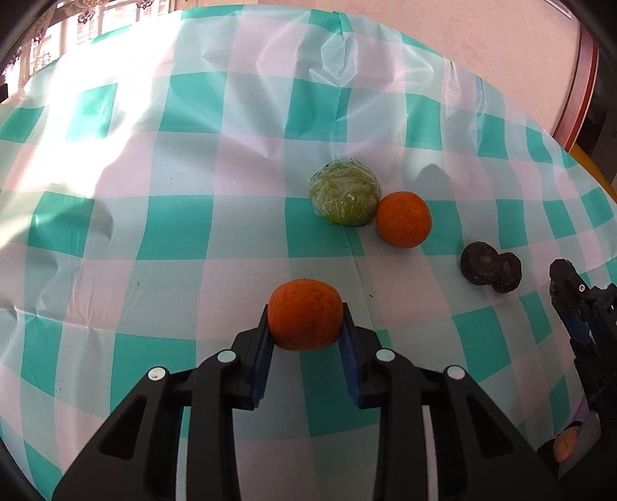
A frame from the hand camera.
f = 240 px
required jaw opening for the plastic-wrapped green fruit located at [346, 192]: 5.5 cm
